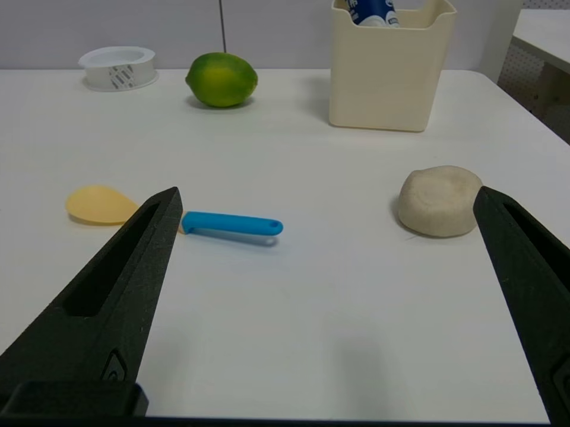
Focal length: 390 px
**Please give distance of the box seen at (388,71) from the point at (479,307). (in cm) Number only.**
24.7

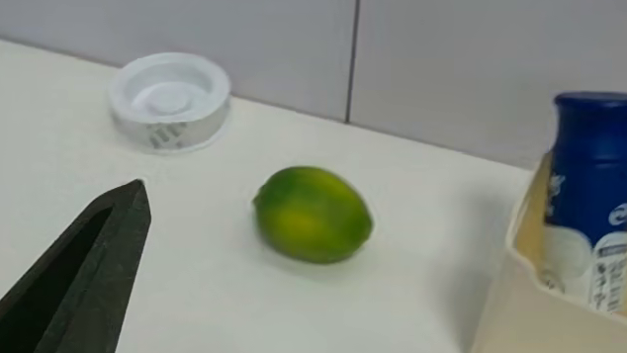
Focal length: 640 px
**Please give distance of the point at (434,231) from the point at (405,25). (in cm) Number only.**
16.7

